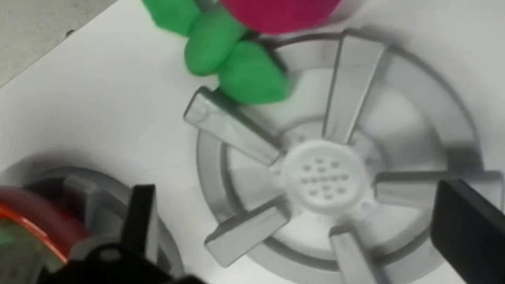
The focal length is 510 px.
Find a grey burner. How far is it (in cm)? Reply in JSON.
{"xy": [325, 176], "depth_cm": 24.1}
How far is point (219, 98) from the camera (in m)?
0.240
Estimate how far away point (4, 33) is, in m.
0.871
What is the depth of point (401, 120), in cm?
22.2
